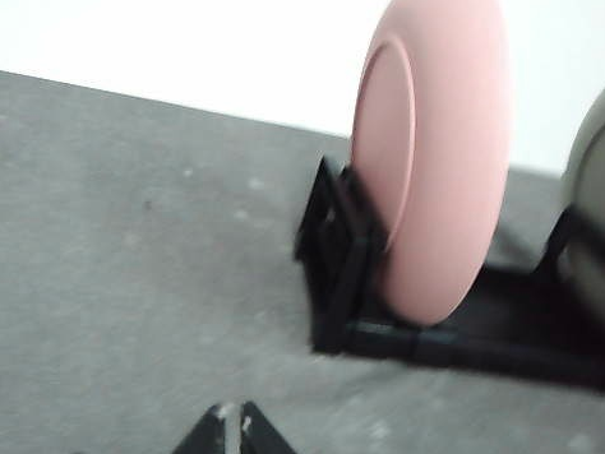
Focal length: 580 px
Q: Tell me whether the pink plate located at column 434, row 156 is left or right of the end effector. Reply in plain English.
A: Right, that's it.
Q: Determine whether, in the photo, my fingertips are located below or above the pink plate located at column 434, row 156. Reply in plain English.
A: The fingertips appear below the pink plate located at column 434, row 156 in the photo.
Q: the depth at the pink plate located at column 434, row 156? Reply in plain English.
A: Close to 26.6 cm.
